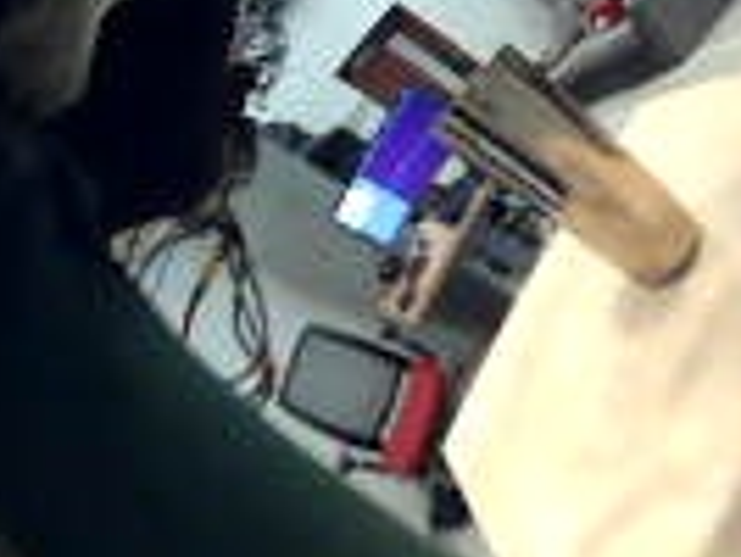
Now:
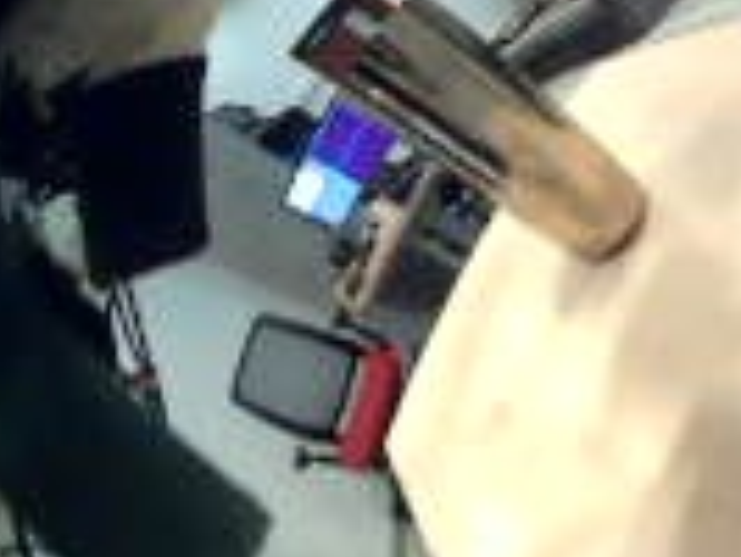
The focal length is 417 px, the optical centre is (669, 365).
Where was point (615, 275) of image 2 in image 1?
[669, 302]
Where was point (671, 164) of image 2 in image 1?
[722, 198]
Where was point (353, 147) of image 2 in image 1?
[403, 169]
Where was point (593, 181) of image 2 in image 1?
[649, 212]
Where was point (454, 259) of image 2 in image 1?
[493, 276]
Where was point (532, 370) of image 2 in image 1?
[589, 387]
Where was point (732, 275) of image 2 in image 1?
out of view
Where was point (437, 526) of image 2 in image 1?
[490, 530]
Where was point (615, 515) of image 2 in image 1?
[667, 521]
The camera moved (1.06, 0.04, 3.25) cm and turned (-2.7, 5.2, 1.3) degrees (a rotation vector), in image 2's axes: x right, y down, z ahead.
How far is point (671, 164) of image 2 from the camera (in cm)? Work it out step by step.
Match in image 1: (722, 198)
Lens distortion: too large to triangulate
Depth ≈ 40.0 cm
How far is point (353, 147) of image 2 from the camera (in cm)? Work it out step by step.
Match in image 1: (403, 169)
Lens distortion: too large to triangulate
Depth ≈ 143.4 cm
